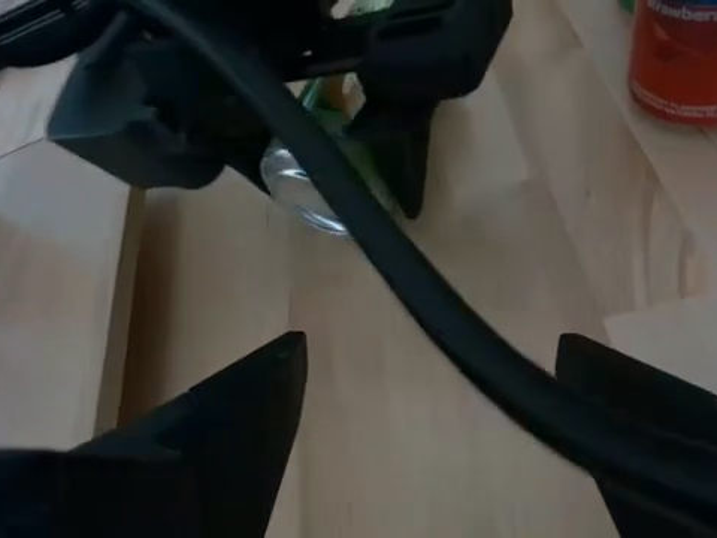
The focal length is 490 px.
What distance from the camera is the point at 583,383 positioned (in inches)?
3.59

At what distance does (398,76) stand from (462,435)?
13.5 cm

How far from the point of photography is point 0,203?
0.313m

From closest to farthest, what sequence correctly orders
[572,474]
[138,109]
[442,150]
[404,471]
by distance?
[138,109] < [572,474] < [404,471] < [442,150]

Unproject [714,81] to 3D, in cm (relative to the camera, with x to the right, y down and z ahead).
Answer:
(14.5, -7.6, 18.5)

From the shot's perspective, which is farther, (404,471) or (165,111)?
(404,471)

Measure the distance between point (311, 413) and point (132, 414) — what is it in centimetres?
10.3

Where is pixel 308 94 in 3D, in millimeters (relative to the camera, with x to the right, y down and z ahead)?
(-22, -78, 219)

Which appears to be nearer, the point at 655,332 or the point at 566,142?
the point at 655,332

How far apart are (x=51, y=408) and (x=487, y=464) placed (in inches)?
7.35

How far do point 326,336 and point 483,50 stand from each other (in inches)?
5.65

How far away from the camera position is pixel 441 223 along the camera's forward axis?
0.241 meters

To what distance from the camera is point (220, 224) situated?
30.1 cm

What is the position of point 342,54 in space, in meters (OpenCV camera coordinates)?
(-0.005, -0.077, 0.174)

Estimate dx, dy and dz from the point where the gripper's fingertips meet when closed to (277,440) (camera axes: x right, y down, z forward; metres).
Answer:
(-0.032, 0.010, -0.022)

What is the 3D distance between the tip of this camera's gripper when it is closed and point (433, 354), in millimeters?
104

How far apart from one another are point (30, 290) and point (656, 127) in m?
0.326

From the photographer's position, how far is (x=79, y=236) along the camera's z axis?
0.270 meters

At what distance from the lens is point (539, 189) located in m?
0.230

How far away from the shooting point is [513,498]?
0.172 meters

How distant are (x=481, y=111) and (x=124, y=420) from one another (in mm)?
252

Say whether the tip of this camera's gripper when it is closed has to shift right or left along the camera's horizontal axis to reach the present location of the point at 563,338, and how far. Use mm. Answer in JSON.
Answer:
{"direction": "right", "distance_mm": 27}

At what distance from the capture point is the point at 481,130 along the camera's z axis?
261 mm

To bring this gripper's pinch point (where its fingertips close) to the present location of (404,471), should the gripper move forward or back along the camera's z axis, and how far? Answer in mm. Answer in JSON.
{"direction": "forward", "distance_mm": 83}

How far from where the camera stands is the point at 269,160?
236 mm

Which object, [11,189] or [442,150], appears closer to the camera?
[442,150]

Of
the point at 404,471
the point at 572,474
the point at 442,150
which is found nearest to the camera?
the point at 572,474
